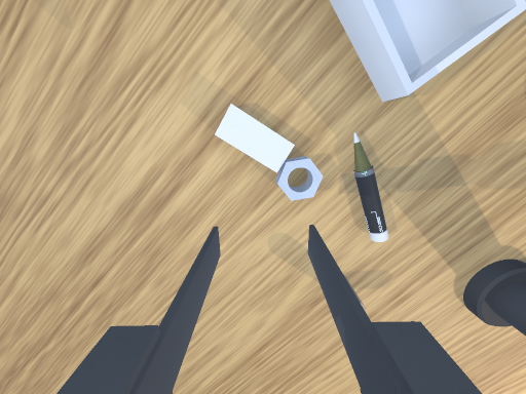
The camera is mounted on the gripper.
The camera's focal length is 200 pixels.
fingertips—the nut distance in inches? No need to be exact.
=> 4 inches.
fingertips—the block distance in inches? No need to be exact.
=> 4 inches.
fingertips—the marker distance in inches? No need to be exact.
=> 5 inches.
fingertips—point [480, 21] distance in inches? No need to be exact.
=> 10 inches.
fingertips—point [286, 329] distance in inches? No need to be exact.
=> 9 inches.
